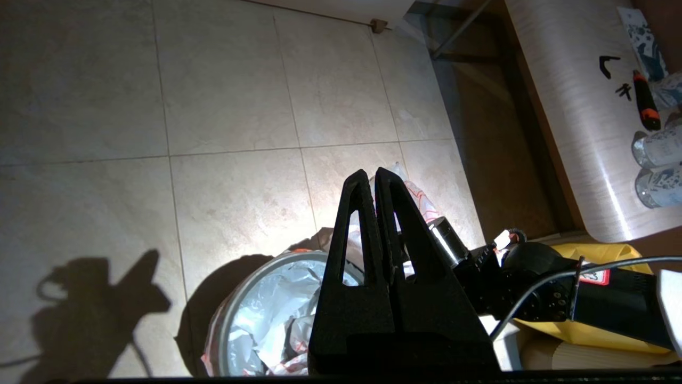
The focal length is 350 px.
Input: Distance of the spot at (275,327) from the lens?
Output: 58.2 cm
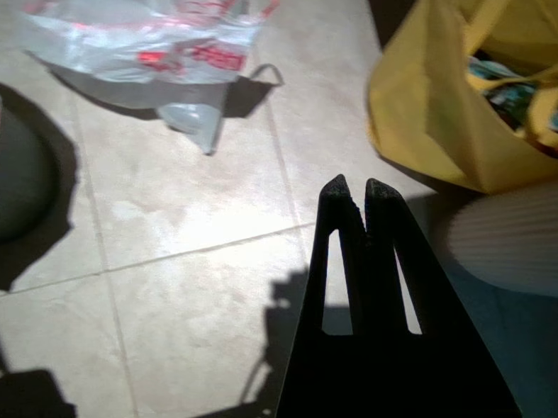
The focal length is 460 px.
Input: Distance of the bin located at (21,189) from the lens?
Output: 64.5 cm
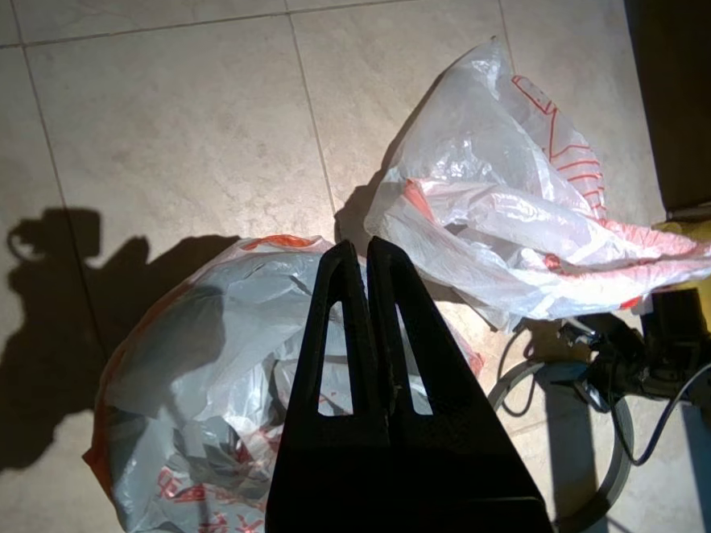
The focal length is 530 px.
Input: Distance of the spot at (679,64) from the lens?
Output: 77.1 cm
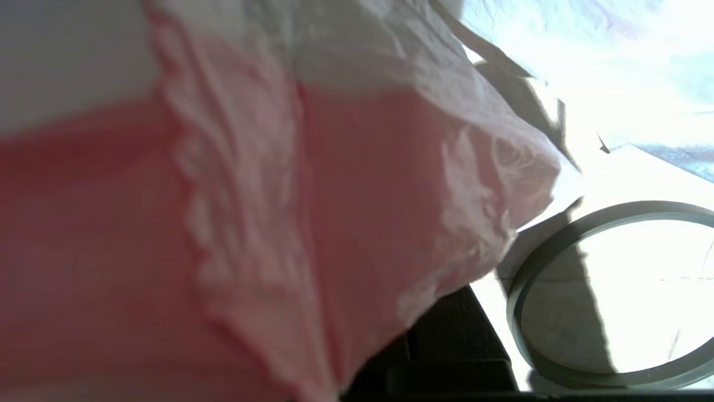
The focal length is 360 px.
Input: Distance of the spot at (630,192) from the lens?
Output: 35.0 cm
